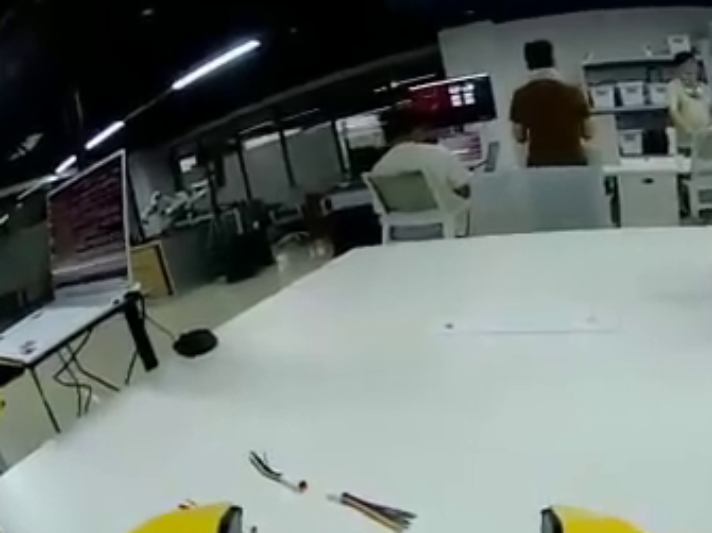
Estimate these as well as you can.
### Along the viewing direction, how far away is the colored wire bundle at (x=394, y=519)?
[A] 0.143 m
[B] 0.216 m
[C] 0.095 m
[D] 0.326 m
[D] 0.326 m

